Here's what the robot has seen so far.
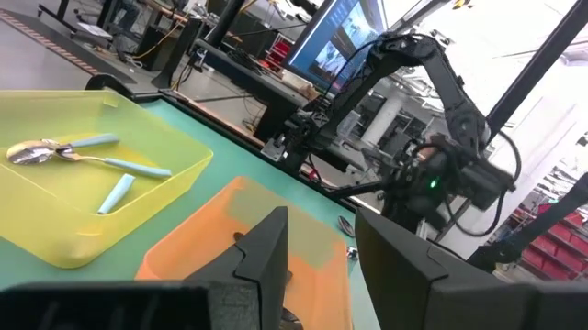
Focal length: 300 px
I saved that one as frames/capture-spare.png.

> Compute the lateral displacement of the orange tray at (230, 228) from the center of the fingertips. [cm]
left by 10.8
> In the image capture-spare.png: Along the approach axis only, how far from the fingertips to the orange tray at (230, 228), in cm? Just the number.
28.1
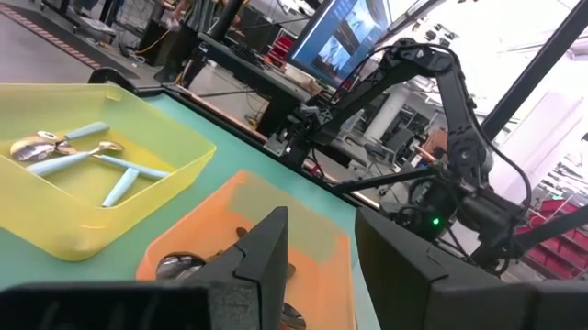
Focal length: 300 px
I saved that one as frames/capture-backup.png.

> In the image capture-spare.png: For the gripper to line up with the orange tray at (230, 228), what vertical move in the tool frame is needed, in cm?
down by 17.6
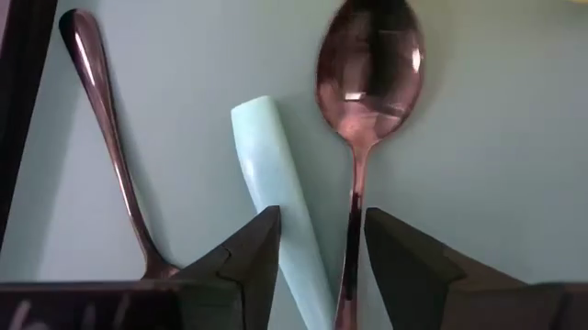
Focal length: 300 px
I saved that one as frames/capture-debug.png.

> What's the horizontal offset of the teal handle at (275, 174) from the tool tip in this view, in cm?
left by 1.8
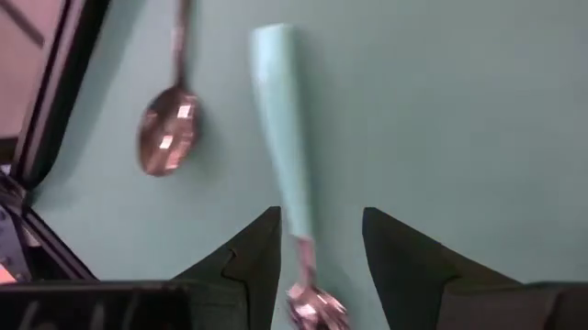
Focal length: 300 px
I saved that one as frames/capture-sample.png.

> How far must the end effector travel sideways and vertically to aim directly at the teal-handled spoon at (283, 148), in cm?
left by 1.8; up by 0.6
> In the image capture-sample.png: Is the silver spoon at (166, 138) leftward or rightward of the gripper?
left
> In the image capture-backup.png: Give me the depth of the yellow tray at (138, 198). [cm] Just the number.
29.3
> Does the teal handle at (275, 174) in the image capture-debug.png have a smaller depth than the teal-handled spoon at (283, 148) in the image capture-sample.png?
Yep.
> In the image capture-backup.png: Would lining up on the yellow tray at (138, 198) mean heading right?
Nope.
